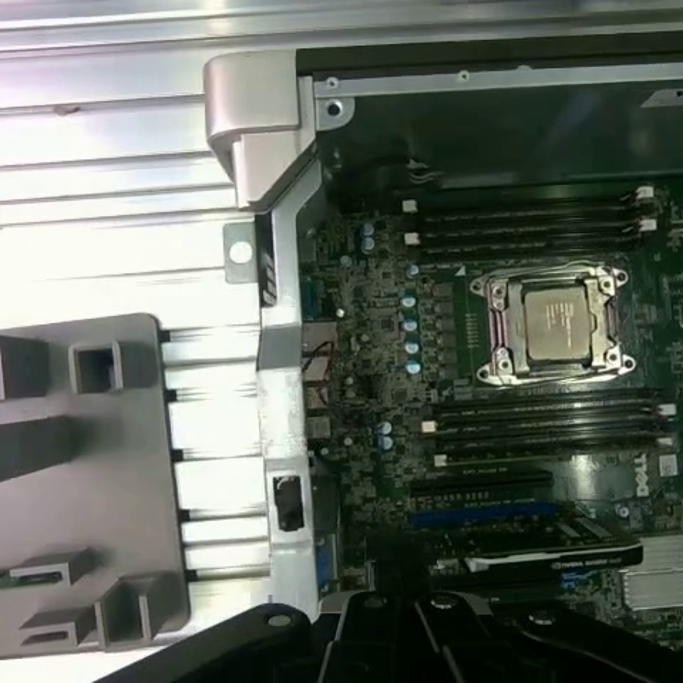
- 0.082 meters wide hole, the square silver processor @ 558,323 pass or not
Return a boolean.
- true
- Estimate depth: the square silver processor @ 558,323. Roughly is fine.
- Looks like 35 centimeters.
